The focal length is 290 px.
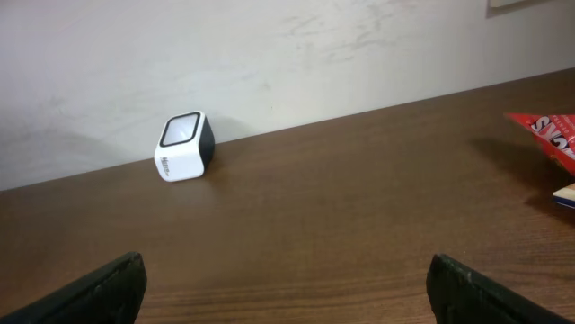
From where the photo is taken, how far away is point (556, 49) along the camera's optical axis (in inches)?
21.23

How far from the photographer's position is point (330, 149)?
1.684 ft

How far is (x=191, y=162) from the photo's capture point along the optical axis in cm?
52.8

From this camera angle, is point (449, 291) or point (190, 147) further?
point (190, 147)

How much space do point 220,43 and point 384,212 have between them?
0.43 meters

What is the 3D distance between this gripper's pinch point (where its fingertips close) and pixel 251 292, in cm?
22.9

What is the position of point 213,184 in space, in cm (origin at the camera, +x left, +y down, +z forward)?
(12.5, 4.2, 51.1)

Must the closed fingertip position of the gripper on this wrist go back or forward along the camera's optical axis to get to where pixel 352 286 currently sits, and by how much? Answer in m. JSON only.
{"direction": "forward", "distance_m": 0.181}

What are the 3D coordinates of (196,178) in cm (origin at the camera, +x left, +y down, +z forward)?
(16.7, 3.3, 54.8)

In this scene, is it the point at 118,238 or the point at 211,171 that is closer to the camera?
the point at 118,238

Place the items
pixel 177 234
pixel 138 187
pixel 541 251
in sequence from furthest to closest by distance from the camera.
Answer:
pixel 138 187
pixel 177 234
pixel 541 251

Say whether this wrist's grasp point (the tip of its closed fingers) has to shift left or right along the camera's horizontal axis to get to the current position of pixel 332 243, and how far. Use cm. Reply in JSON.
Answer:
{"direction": "right", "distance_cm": 5.4}

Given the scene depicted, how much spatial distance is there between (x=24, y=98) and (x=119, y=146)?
21.5 centimetres

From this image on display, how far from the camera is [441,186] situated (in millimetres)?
363

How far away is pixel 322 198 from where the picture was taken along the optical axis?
0.40 m

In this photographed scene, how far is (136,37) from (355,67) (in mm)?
430

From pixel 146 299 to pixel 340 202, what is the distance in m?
0.26

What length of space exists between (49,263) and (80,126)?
1.132ft

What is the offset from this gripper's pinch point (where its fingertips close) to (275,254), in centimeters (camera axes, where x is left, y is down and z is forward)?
(1.1, 7.2, 24.0)

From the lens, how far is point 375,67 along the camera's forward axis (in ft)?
1.87

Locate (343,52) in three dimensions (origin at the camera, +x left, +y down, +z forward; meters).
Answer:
(-0.113, -0.208, 0.560)

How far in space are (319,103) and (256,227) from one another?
1.067 feet

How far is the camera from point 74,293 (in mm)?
65

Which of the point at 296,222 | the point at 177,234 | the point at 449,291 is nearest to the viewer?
the point at 449,291

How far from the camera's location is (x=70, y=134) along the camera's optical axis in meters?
0.67

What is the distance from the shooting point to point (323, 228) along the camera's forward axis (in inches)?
13.83

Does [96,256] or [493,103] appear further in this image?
[493,103]
